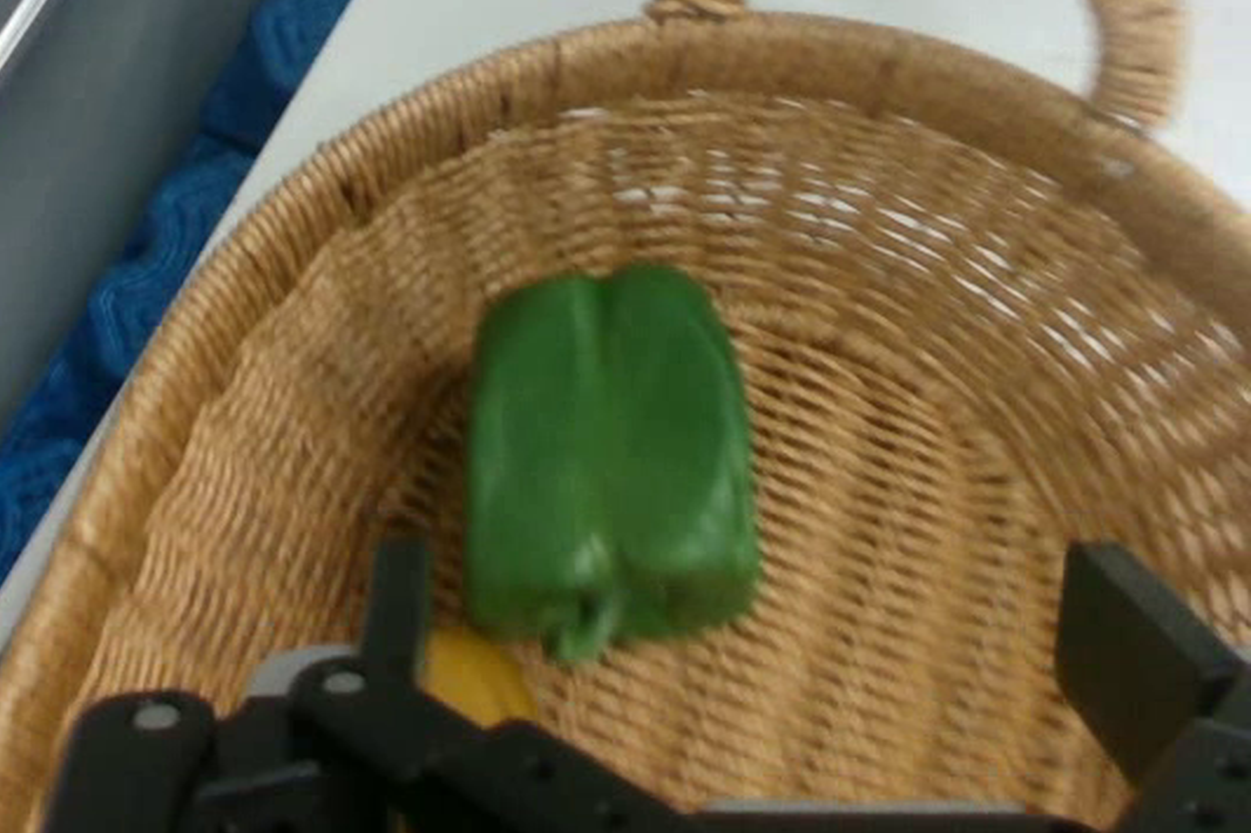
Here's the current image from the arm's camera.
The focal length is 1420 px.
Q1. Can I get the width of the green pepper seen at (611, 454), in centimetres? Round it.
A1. 6 cm

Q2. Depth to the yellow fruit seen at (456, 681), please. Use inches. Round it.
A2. 11 in

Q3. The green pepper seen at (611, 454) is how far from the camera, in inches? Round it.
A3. 11 in

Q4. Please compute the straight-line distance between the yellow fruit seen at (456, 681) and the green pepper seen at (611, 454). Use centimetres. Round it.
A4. 6 cm

